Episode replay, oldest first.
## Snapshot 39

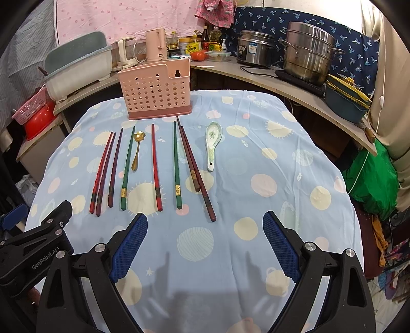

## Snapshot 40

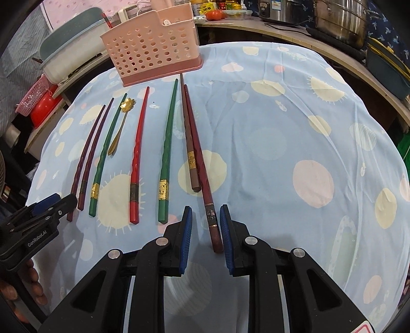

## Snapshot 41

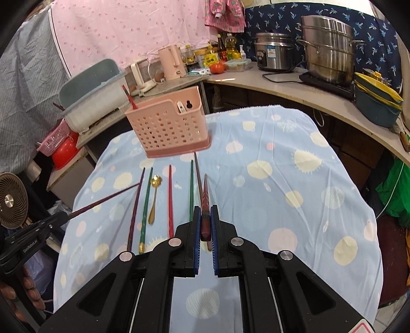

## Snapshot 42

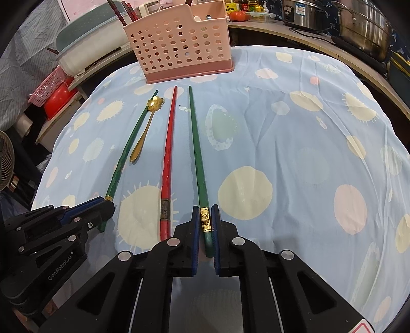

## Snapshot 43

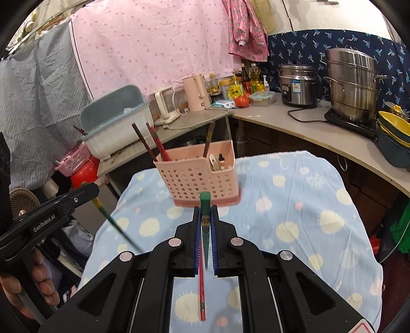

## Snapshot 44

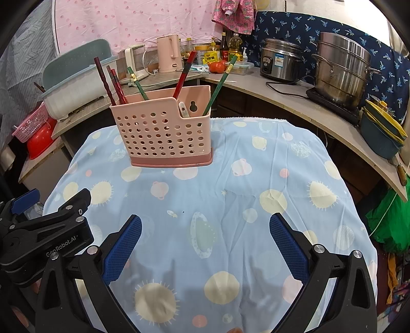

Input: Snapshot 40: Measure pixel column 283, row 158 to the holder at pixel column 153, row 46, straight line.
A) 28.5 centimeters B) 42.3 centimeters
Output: A
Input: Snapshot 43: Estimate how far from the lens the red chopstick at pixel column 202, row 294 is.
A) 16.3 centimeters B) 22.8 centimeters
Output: B
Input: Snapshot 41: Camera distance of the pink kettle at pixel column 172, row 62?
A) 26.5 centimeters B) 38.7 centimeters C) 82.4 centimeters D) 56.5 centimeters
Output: C
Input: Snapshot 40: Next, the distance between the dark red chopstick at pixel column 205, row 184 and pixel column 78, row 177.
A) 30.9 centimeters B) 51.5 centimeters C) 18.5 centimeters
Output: C
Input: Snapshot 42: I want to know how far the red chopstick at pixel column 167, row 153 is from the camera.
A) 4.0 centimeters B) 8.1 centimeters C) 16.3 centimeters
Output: C
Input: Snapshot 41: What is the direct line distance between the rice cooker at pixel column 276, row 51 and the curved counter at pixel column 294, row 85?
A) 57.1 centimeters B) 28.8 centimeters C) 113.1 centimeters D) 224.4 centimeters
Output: B
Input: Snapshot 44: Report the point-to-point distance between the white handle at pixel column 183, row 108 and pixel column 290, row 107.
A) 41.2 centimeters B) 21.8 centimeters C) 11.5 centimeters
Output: A
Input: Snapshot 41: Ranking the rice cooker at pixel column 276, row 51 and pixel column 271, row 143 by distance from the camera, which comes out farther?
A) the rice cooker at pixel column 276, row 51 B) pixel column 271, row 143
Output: A
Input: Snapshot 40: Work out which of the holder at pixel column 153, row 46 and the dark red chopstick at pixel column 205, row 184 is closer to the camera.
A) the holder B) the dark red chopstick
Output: B
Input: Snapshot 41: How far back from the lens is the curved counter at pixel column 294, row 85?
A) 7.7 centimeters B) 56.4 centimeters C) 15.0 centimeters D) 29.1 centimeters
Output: B
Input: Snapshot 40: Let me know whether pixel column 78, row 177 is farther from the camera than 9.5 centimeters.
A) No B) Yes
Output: B
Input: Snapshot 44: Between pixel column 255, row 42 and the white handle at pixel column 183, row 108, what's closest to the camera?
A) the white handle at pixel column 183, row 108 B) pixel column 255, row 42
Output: A
